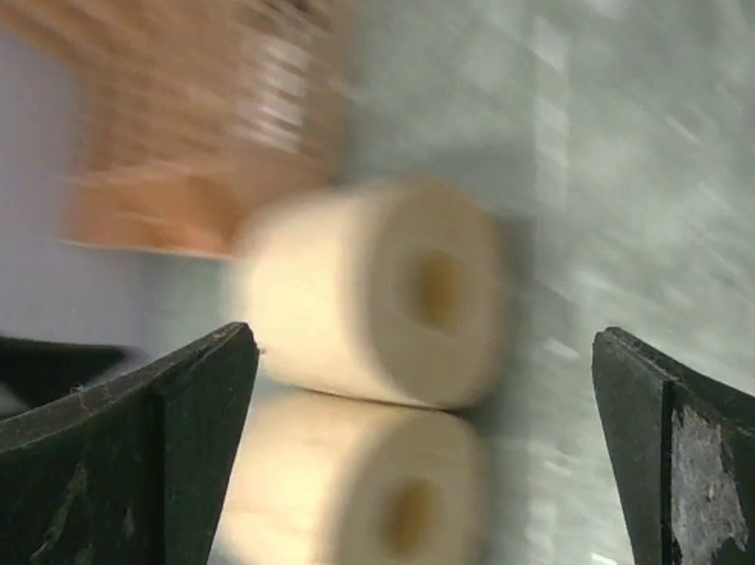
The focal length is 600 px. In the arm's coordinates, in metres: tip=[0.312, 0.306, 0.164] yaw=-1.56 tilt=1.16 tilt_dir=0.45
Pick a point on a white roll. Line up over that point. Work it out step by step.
White roll: at (353, 511)
Spot straight below the gripper: (698, 331)
Gap right in the picture ≈ -0.121 m
Gap up in the picture ≈ -0.083 m
Picture right, in the arm's axes = (cos(yaw), sin(yaw)) = (cos(-1.56), sin(-1.56)) = (0.011, -1.000)
Picture up, in the arm's axes = (-sin(yaw), cos(yaw)) = (1.000, 0.011)
Move = gap right * picture right + gap up * picture up = -0.121 * (0.011, -1.000) + (-0.083) * (1.000, 0.011) = (-0.084, 0.120) m
Target = tip + move = (0.312, 0.306) + (-0.084, 0.120) = (0.228, 0.426) m
Length of the move = sqrt((-0.084)^2 + 0.120^2) = 0.146 m
Lined up already (within 0.02 m)? 0.146 >= 0.02, so no
